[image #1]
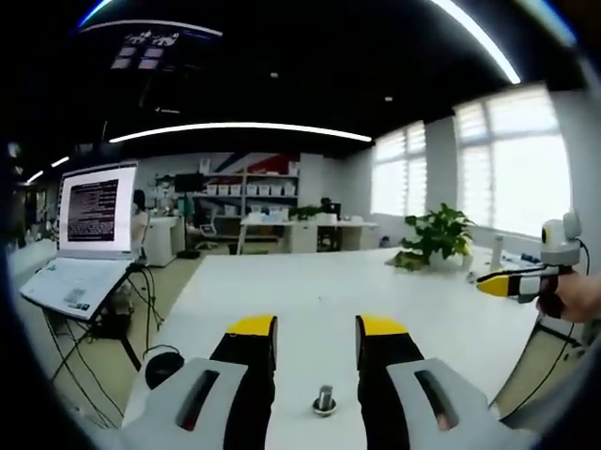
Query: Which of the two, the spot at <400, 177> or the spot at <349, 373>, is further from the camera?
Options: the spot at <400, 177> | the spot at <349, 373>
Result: the spot at <400, 177>
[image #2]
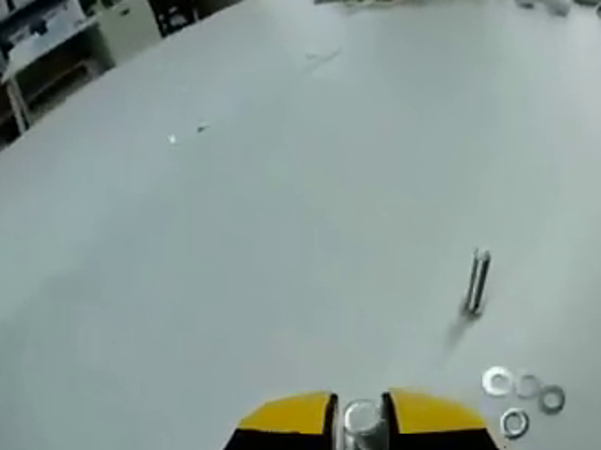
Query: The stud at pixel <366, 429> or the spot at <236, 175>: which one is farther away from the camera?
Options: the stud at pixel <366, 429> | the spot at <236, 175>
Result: the spot at <236, 175>
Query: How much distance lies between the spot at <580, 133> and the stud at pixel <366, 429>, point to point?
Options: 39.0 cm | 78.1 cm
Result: 39.0 cm
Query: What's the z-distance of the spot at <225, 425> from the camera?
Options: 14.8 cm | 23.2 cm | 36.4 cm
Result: 23.2 cm
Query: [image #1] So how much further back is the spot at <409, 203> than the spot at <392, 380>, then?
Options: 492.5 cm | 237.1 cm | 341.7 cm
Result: 341.7 cm
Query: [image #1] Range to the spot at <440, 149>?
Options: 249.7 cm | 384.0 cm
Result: 249.7 cm
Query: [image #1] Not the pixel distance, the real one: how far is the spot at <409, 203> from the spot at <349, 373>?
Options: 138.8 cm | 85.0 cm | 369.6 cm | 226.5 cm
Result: 369.6 cm
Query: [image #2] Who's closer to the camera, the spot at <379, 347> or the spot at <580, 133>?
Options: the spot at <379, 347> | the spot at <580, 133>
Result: the spot at <379, 347>
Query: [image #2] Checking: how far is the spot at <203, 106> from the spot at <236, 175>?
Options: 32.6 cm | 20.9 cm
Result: 20.9 cm
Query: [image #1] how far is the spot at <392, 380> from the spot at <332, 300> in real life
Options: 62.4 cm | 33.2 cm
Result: 62.4 cm
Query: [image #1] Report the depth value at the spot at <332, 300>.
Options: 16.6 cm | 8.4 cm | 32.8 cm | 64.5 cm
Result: 64.5 cm
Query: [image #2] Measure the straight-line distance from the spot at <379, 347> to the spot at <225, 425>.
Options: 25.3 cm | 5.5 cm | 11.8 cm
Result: 11.8 cm
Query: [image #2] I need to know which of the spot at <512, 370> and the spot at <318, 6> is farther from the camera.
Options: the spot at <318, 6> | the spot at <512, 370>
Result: the spot at <318, 6>
